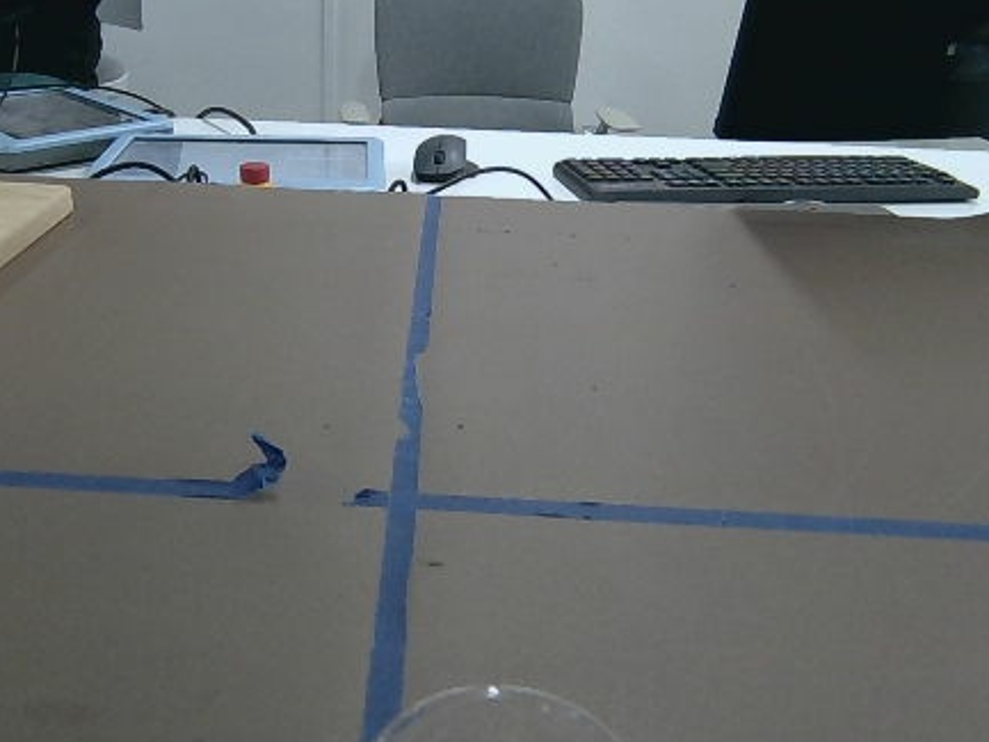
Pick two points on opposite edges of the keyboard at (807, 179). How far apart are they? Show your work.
Real span ≈ 44.7 cm
Opposite edges: (558, 179), (955, 179)
Apparent span = 955 - 558 = 397 px
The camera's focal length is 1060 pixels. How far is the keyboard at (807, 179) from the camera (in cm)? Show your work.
Distance = focal length × real span / apparent span = 1060 × 44.7 / 397 = 119.4 cm
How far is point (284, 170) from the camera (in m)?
1.076
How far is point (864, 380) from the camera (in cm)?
49.1
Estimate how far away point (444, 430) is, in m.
0.432
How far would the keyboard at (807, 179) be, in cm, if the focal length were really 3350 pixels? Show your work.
Distance = focal length × real span / apparent span = 3350 × 44.7 / 397 = 377.2 cm
